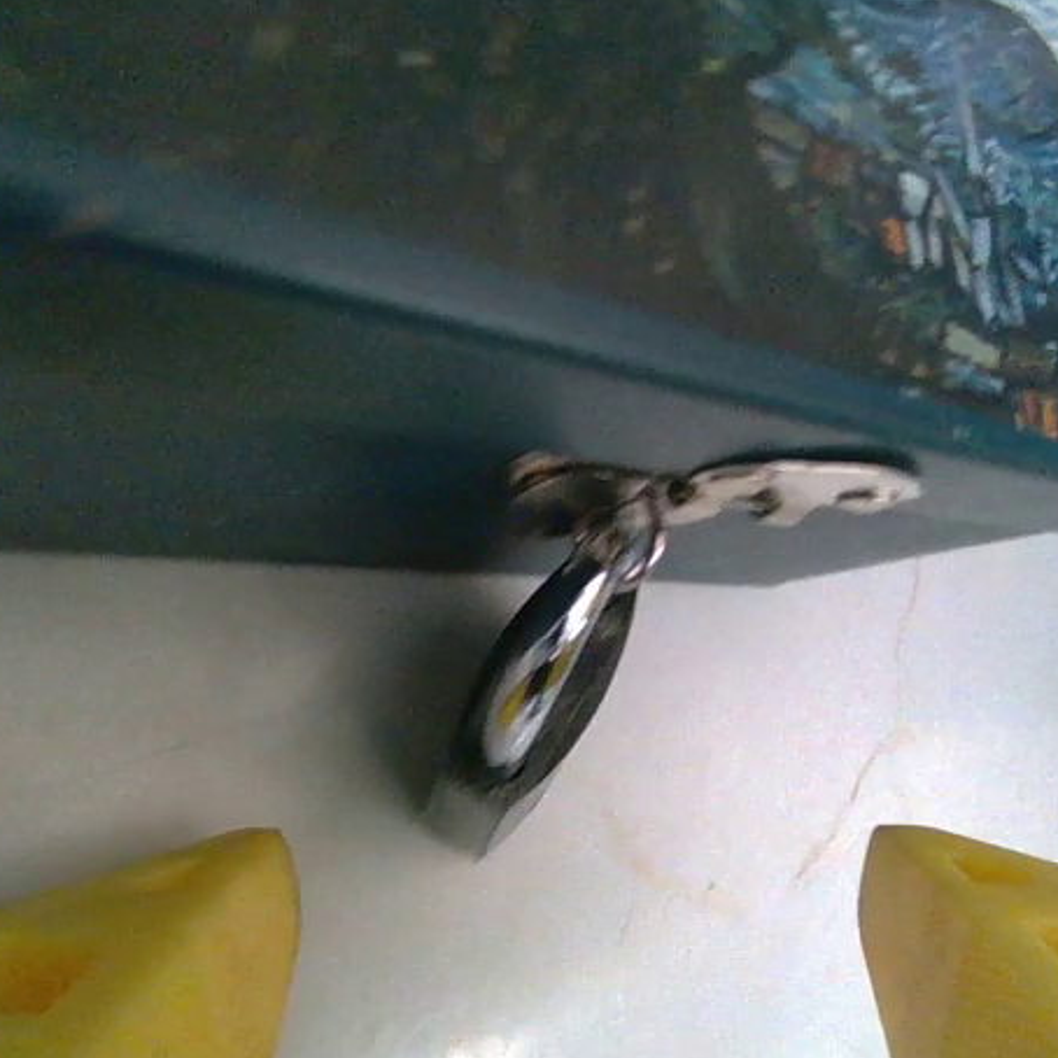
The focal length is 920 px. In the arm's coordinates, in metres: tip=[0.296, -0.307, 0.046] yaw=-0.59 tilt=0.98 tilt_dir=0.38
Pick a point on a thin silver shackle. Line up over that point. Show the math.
Thin silver shackle: at (604, 534)
Going straight down, the gripper lands at: (439, 860)
Error right in the picture: about -0.011 m, ignoring height (the point only appears right of the landing spot because of the viewpoint)
Error up in the picture: about 0.030 m
Picture right, in the arm's axes = (cos(yaw), sin(yaw)) = (cos(-0.59), sin(-0.59)) = (0.831, -0.556)
Picture up, in the arm's axes = (-sin(yaw), cos(yaw)) = (0.556, 0.831)
Move = error right * picture right + error up * picture up = -0.011 * (0.831, -0.556) + 0.030 * (0.556, 0.831) = (0.008, 0.031) m
Goal = tip + move = (0.296, -0.307) + (0.008, 0.031) = (0.304, -0.276) m
Distance to move = sqrt(0.008^2 + 0.031^2) = 0.032 m
Lined up before the move (within 0.02 m)? 0.032 >= 0.02, so no
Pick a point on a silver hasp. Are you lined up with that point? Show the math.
Silver hasp: at (793, 485)
Going straight down, the gripper lands at: (439, 860)
Error right in the picture: about -0.009 m, ignoring height (the point only appears right of the landing spot because of the viewpoint)
Error up in the picture: about 0.030 m
Picture right, in the arm's axes = (cos(yaw), sin(yaw)) = (cos(-0.59), sin(-0.59)) = (0.831, -0.556)
Picture up, in the arm's axes = (-sin(yaw), cos(yaw)) = (0.556, 0.831)
Move = error right * picture right + error up * picture up = -0.009 * (0.831, -0.556) + 0.030 * (0.556, 0.831) = (0.009, 0.030) m
Goal = tip + move = (0.296, -0.307) + (0.009, 0.030) = (0.305, -0.277) m
Distance to move = sqrt(0.009^2 + 0.030^2) = 0.031 m
Lined up (within 0.02 m)? 0.031 >= 0.02, so no
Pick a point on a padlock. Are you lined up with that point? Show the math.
Padlock: at (534, 707)
Going straight down, the gripper lands at: (439, 860)
Error right in the picture: about -0.014 m, ignoring height (the point only appears right of the landing spot because of the viewpoint)
Error up in the picture: about 0.015 m
Picture right, in the arm's axes = (cos(yaw), sin(yaw)) = (cos(-0.59), sin(-0.59)) = (0.831, -0.556)
Picture up, in the arm's axes = (-sin(yaw), cos(yaw)) = (0.556, 0.831)
Move = error right * picture right + error up * picture up = -0.014 * (0.831, -0.556) + 0.015 * (0.556, 0.831) = (-0.003, 0.020) m
Goal = tip + move = (0.296, -0.307) + (-0.003, 0.020) = (0.293, -0.287) m
Distance to move = sqrt((-0.003)^2 + 0.020^2) = 0.02022 m
Lined up (within 0.02 m)? 0.02022 >= 0.02, so no
